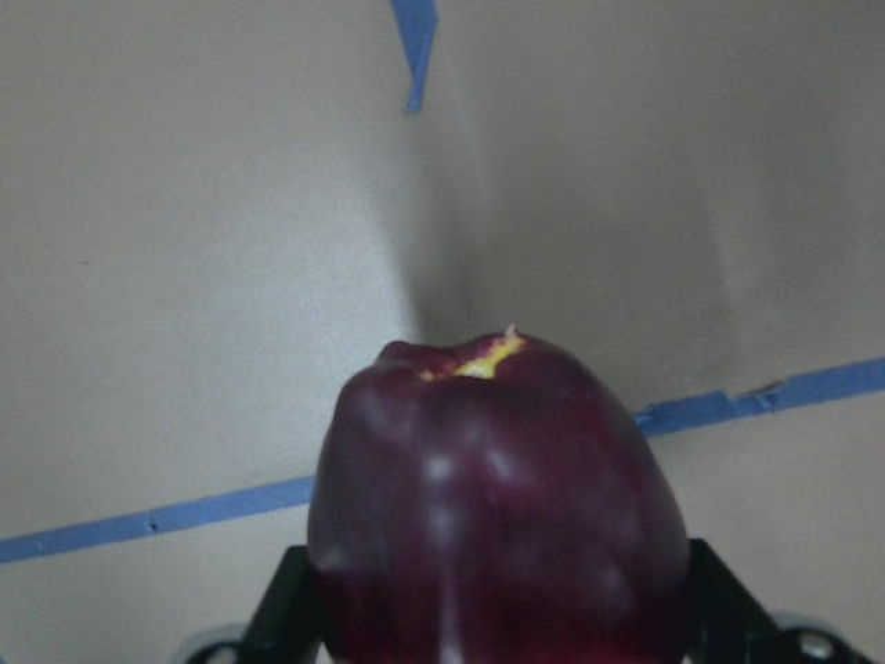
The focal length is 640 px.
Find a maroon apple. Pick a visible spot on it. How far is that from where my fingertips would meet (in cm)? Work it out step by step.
Where the fingertips would meet: pixel (492, 563), depth ≈ 16.0 cm
Maroon apple: pixel (495, 519), depth ≈ 12.3 cm
Forward = object depth − fingertip depth = 12.3 − 16.0 = -3.7 cm
Right of the fingertips ≈ -0.2 cm
Down from the fingertips ≈ -2.2 cm
Straight-line distance = √(forward² + right² + down²) = √((-3.7)² + (-0.2)² + (-2.2)²) = 4.3 cm
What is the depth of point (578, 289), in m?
0.172
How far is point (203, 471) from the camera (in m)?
0.211
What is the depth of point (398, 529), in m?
0.126
